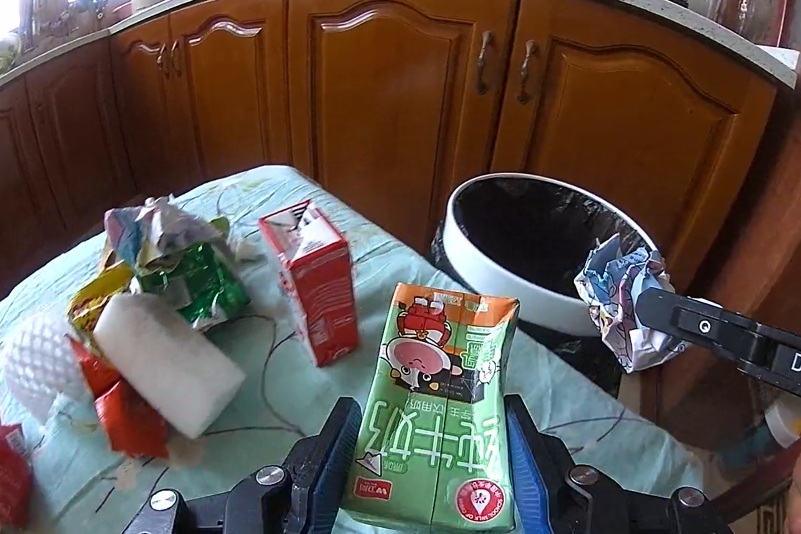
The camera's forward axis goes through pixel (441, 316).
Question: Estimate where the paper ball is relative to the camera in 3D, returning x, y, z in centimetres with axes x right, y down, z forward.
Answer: [10.2, -0.2, 17.5]

